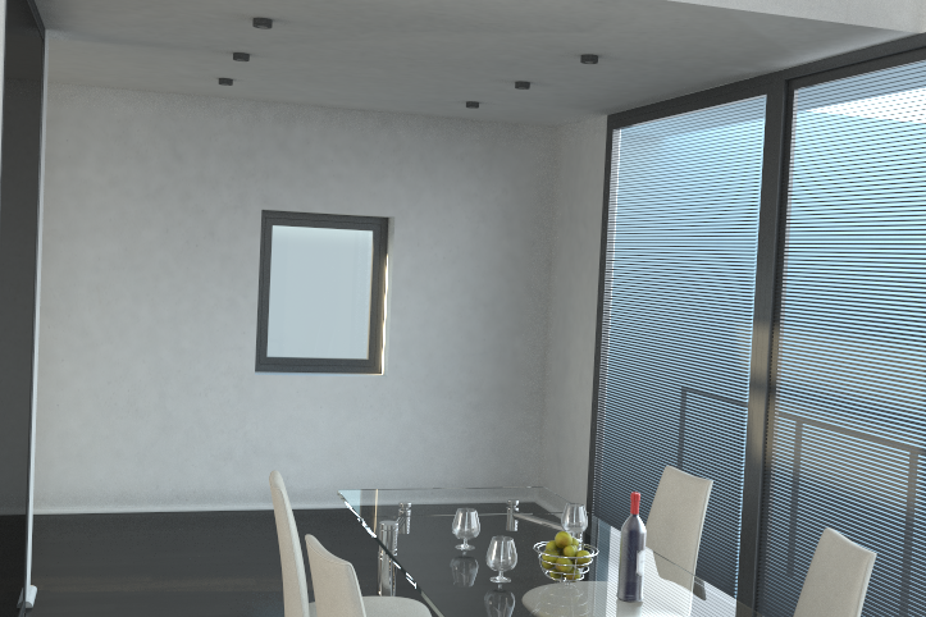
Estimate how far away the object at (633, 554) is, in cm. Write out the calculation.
Opposite edges: (636, 491), (628, 602)
Real size ≈ 33.6 cm
Size in the image = √((636 − 628)² + (602 − 491)²) = 111 px
Focal length ≈ 1140 px
Distance = focal length × real size ÷ size in the image = 1140 × 33.6 ÷ 111 = 345.1 cm
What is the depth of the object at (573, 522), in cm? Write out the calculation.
Opposite edges: (579, 504), (580, 541)
Real size ≈ 13.5 cm
Size in the image = √((580 − 579)² + (541 − 504)²) = 37 px
Distance = focal length × real size ÷ size in the image = 1140 × 13.5 ÷ 37 = 415.9 cm
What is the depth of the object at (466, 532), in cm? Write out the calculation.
Opposite edges: (466, 507), (466, 552)
Real size ≈ 15.5 cm
Size in the image = 552 − 507 = 45 px
Distance = focal length × real size ÷ size in the image = 1140 × 15.5 ÷ 45 = 392.7 cm
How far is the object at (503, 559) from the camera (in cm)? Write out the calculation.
Opposite edges: (501, 535), (501, 583)
Real size ≈ 15.1 cm
Size in the image = 583 − 535 = 48 px
Distance = focal length × real size ÷ size in the image = 1140 × 15.1 ÷ 48 = 358.6 cm
